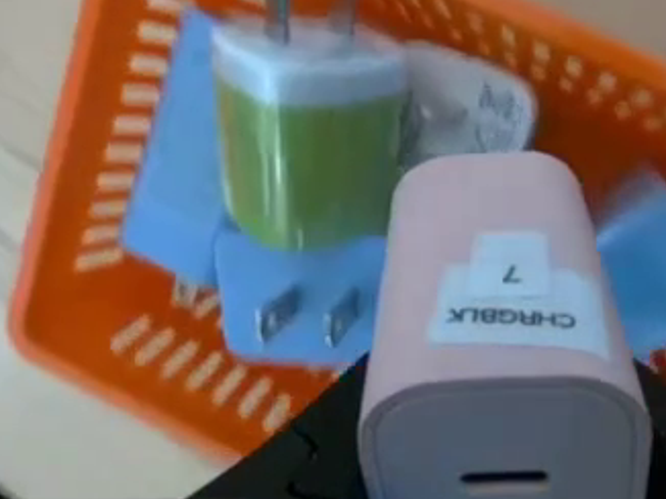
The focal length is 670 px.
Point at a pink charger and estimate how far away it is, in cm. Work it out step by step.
Location: (497, 363)
Edges: (364, 389), (640, 389)
Span in pixels = 640 − 364 = 276 px
True span ≈ 2.7 cm
Depth = focal length × true span ÷ span in pixels = 670 × 2.7 ÷ 276 = 6.6 cm
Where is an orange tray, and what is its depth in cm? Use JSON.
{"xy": [119, 250], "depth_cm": 15.4}
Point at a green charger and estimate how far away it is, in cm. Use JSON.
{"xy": [307, 142], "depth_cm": 11.3}
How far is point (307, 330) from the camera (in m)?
0.136
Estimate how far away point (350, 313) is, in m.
0.133
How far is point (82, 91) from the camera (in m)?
0.132
